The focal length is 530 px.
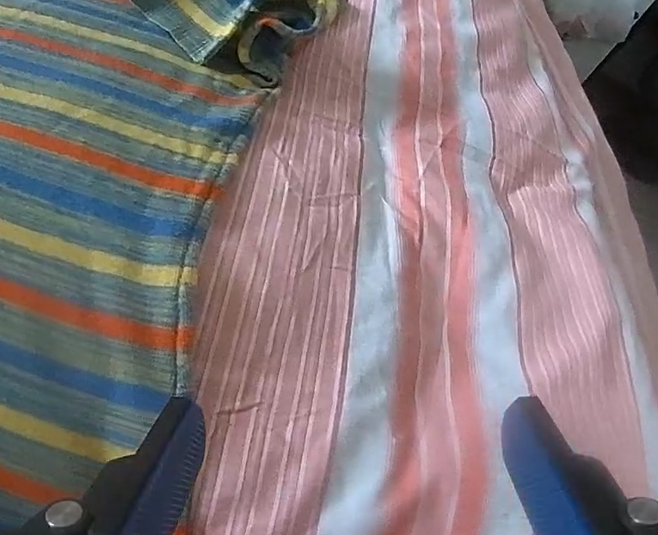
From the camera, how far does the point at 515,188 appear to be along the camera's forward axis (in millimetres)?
366

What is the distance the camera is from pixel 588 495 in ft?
0.24

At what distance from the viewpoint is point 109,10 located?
31.1cm

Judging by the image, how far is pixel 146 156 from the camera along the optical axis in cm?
25.6

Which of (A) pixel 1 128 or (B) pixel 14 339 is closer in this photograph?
(B) pixel 14 339

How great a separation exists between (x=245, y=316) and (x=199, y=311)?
0.02 meters

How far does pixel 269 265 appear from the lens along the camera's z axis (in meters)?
0.26

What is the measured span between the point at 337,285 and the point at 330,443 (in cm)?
8.2

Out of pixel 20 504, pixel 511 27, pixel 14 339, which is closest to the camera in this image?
pixel 20 504

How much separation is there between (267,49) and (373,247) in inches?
6.19

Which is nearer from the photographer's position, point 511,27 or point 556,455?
point 556,455

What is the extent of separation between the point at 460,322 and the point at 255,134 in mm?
158

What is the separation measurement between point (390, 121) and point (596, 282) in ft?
0.59

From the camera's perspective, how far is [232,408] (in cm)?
21.7

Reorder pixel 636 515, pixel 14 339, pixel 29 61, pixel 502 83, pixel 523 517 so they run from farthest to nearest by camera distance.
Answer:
pixel 502 83 → pixel 29 61 → pixel 523 517 → pixel 14 339 → pixel 636 515

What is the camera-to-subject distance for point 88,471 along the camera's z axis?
0.595ft

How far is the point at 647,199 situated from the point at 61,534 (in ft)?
6.30

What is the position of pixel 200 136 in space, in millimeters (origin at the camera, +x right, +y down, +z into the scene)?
(-71, -72, 279)

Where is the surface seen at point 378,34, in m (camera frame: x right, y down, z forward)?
(0.039, -0.193, 0.408)

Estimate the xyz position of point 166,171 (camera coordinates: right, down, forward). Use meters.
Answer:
(-0.082, -0.048, 0.256)

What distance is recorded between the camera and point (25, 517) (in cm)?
16.5

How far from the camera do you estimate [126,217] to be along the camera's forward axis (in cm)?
23.5

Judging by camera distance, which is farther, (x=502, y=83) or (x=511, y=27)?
(x=511, y=27)
